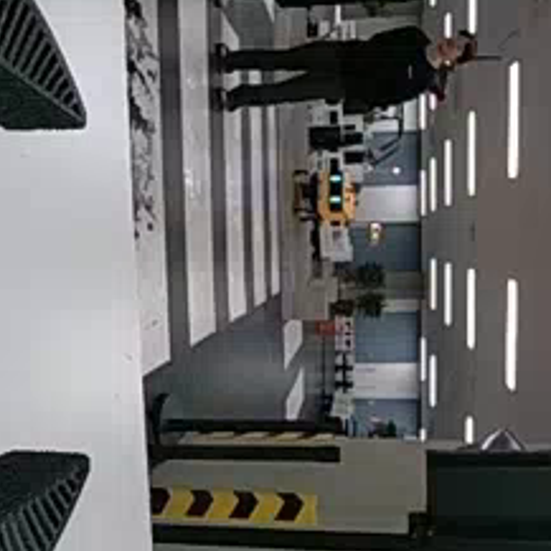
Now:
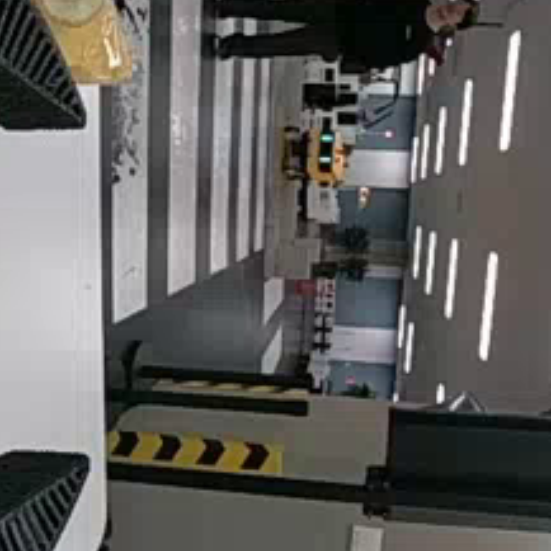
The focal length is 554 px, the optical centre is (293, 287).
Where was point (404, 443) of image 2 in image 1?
[445, 487]
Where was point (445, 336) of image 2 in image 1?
[469, 367]
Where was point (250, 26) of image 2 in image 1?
[254, 77]
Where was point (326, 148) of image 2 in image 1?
[335, 188]
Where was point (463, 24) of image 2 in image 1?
[463, 58]
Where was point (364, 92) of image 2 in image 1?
[368, 131]
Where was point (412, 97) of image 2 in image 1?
[416, 133]
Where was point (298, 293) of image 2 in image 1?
[317, 333]
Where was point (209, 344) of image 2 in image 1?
[233, 391]
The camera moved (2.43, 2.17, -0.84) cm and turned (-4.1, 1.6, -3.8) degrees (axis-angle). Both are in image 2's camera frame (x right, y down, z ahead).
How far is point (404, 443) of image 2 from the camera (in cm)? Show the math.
Same point in image 1: (445, 487)
Lens distortion: small
Corrected for the turn = (445, 487) rotated by (4.1, -1.6, 3.8) degrees = (413, 451)
Disparity in x = 413 - 404 = 9 px, too small to triangulate
Depth by eye ≈ 154.8 cm
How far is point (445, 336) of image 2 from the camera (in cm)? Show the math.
Same point in image 1: (469, 367)
Lens distortion: small
Corrected for the turn = (469, 367) rotated by (4.1, -1.6, 3.8) degrees = (446, 337)
Disparity in x = 446 - 445 = 1 px, too small to triangulate
Depth by eye ≈ 889.1 cm
